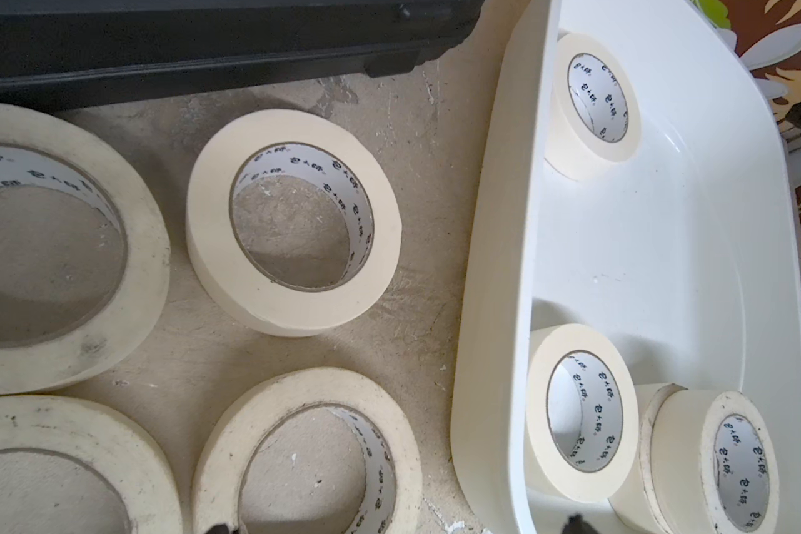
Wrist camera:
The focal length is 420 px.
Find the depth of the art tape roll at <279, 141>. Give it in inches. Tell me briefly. The estimated depth of the art tape roll at <279, 141> from the camera is 9.0 inches.
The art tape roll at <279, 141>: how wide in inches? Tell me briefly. The span of the art tape roll at <279, 141> from edge to edge is 4.5 inches.
